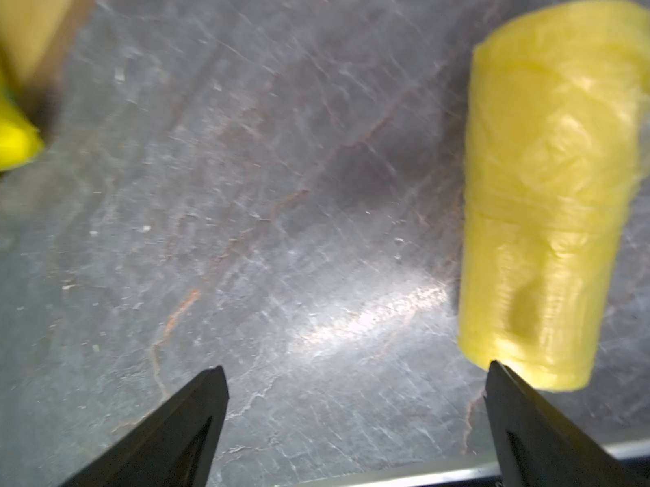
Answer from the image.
Query: Does the outermost yellow roll near (590, 102) lie closer than 20 cm to the tips of the claw? Format: JSON
Result: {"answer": true}
